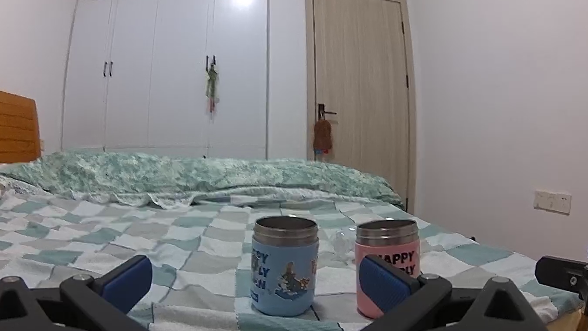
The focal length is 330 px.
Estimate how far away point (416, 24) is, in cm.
231.3
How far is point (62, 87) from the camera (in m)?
2.31
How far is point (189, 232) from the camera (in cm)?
78.0
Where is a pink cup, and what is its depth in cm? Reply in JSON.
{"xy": [392, 241], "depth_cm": 33.6}
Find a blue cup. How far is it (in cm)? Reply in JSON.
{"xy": [285, 243], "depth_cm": 35.5}
